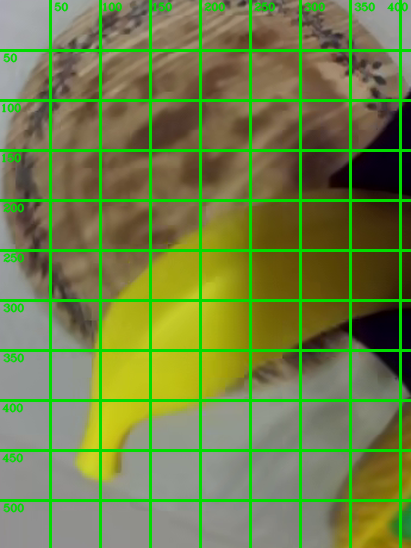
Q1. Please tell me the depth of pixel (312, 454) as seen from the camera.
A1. ~14.2 inches.

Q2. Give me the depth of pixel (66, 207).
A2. ~11.6 inches.

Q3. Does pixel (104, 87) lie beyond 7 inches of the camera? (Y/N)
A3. Y.

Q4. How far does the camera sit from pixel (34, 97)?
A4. ~10.7 inches.

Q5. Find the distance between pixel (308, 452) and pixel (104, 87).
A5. ~12.6 inches.

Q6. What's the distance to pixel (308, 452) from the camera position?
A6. ~14.2 inches.

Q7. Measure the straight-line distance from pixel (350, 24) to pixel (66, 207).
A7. ~9.0 inches.

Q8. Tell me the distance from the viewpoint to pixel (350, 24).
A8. ~10.5 inches.

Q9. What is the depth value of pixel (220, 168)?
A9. ~11.6 inches.

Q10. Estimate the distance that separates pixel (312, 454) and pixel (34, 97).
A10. ~13.7 inches.

